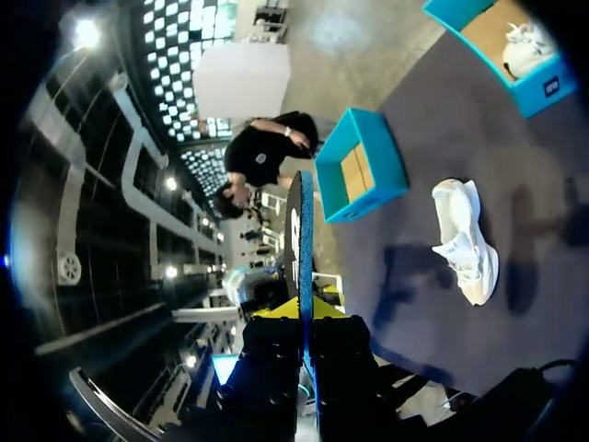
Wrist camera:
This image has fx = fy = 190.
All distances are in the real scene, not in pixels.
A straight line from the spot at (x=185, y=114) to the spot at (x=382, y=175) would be 7.08 m long.
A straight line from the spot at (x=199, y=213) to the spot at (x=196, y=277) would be 2.62 m long.
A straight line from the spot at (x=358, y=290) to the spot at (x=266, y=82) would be 5.76 m long.
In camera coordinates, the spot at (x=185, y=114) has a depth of 4.77 m.
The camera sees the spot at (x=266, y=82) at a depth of 4.31 m.
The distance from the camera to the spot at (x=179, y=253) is 6.09 m.
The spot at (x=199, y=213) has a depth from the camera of 7.08 m.
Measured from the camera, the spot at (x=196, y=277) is 6.62 m away.
